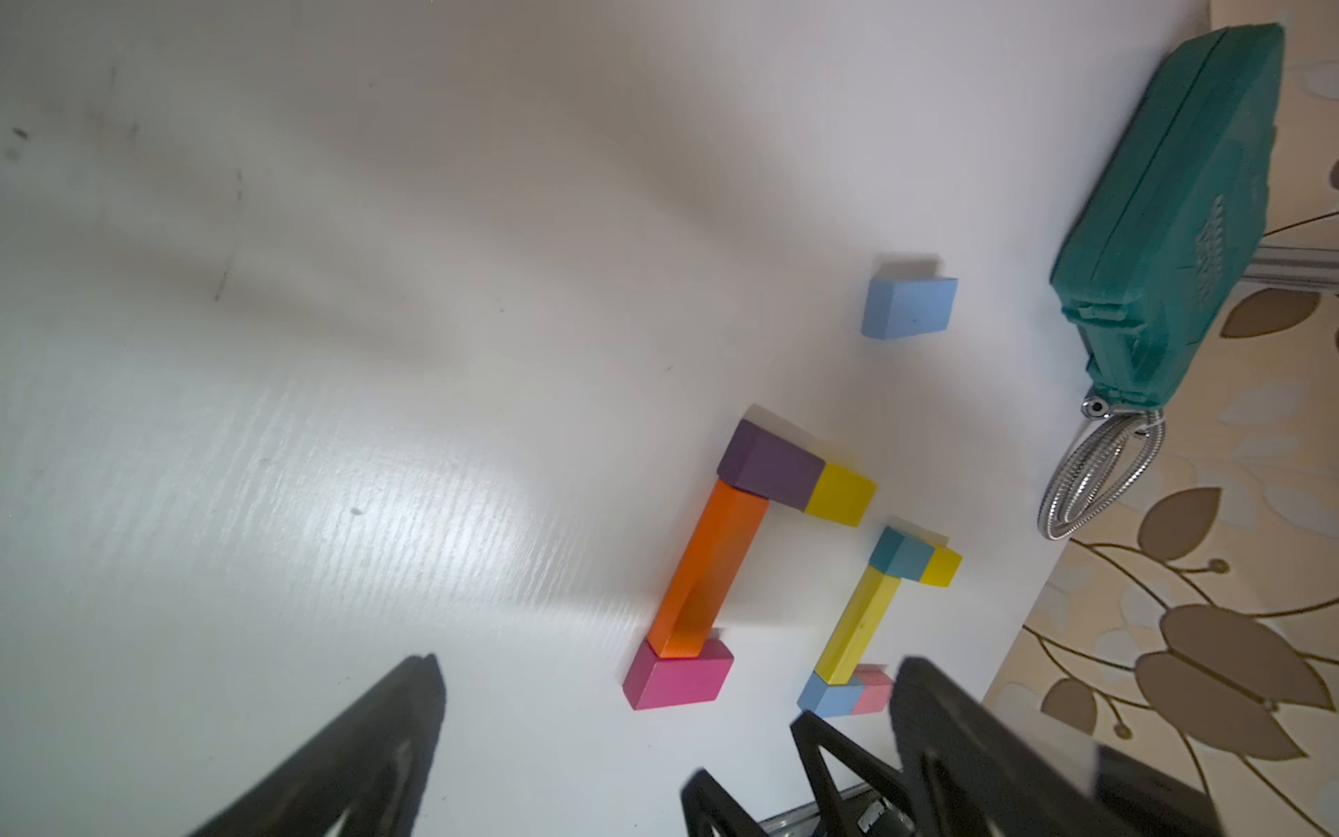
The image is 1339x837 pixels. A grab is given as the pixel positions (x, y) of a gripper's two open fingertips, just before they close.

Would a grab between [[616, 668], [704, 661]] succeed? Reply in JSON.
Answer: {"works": false, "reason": "finger_hits_object"}

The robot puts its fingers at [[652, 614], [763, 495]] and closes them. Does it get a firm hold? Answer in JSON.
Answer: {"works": false, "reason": "finger_hits_object"}

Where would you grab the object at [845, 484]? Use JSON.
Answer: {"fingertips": [[671, 509], [741, 588]]}

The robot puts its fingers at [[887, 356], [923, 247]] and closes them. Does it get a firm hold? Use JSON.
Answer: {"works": true}

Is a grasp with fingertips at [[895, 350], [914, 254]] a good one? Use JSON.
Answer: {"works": true}

